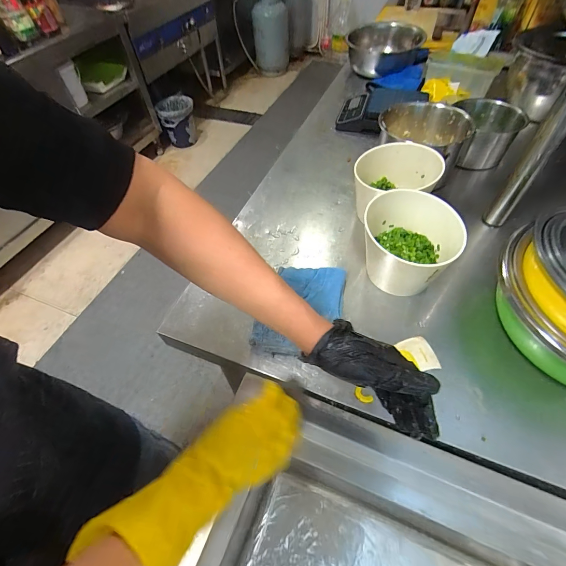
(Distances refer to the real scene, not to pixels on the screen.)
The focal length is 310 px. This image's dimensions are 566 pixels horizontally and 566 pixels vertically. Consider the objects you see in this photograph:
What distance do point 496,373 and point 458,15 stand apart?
5.447 ft

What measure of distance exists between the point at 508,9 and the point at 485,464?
1.28 meters

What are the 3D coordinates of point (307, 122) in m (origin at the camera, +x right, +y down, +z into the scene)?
(0.070, -0.456, 0.878)

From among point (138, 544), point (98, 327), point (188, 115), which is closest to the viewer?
point (138, 544)

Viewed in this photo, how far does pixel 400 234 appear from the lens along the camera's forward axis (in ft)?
1.71

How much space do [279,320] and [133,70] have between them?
215.3 centimetres

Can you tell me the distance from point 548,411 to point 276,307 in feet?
1.24

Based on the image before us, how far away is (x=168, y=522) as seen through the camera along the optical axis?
0.880 feet

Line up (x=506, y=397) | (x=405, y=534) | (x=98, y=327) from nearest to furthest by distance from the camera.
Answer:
1. (x=506, y=397)
2. (x=405, y=534)
3. (x=98, y=327)

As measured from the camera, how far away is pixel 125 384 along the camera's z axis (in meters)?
1.26

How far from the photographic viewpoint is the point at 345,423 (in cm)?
40.1

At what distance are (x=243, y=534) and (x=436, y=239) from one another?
578 mm

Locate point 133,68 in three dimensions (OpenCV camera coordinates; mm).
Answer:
(-861, -1234, 1777)

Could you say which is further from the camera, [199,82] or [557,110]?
[199,82]

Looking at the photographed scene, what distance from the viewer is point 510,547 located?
0.33 metres

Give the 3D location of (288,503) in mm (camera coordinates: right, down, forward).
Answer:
(9, 382, 535)

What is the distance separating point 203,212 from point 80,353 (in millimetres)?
1310

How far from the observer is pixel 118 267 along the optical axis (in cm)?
153.2

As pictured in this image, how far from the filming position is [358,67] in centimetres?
96.1

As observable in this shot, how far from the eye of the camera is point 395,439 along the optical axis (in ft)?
1.27

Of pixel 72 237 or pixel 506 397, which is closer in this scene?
pixel 506 397

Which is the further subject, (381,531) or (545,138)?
(381,531)

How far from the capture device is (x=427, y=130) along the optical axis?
2.258 ft
